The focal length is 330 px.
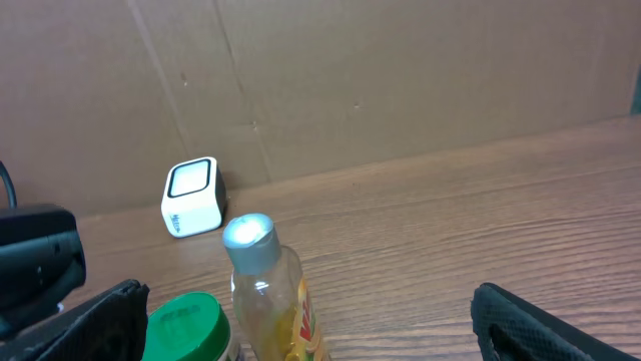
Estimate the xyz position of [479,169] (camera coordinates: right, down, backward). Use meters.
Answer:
(0.260, -0.015, -0.520)

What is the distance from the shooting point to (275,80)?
1.899 feet

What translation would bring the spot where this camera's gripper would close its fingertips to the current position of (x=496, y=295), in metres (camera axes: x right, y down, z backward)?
(0.046, -0.005, 0.011)

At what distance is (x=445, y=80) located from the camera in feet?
1.836

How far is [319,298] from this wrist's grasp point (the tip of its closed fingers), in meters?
0.270

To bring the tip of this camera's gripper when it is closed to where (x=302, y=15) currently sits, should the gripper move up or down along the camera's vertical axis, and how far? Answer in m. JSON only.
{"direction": "up", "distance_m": 0.302}

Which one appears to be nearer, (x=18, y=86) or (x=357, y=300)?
(x=357, y=300)

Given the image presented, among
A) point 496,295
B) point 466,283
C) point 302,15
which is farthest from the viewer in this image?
point 302,15

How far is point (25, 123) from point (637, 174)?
3.394 ft

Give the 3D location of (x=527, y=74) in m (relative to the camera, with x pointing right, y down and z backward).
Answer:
(0.356, -0.177, -0.547)

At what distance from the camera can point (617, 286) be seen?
282 mm

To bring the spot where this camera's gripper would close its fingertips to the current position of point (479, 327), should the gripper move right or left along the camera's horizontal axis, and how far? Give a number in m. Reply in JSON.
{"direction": "right", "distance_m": 0.046}

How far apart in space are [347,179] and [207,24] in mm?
358

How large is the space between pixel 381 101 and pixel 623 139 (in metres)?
0.381

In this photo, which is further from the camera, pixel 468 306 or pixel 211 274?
pixel 211 274

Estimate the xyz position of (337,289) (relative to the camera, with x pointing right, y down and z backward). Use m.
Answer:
(0.021, 0.120, -0.355)

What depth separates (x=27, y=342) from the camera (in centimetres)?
6.0

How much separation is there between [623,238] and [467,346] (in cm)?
21.3

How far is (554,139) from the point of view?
0.554 m

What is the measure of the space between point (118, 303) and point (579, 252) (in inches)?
15.72

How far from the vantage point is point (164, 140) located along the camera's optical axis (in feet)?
2.115

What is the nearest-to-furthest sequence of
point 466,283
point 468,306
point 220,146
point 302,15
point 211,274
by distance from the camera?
point 468,306, point 466,283, point 211,274, point 302,15, point 220,146

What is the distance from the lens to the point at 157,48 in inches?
22.29

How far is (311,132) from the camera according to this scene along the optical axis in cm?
61.8

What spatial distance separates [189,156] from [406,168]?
42.4 centimetres

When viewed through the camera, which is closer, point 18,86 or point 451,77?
point 451,77

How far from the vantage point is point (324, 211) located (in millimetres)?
511
